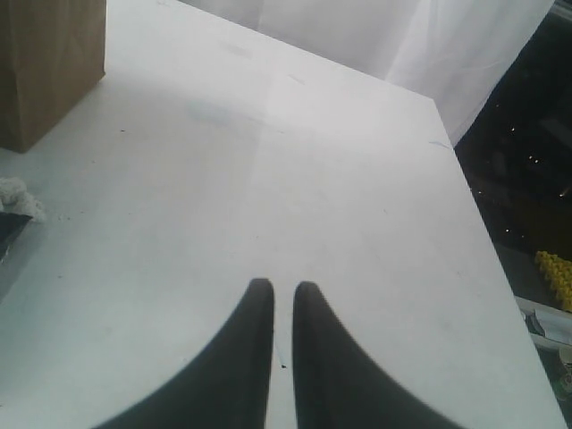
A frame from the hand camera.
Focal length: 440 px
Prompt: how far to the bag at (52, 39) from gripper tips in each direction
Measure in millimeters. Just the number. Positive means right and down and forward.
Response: -166, -66, 243

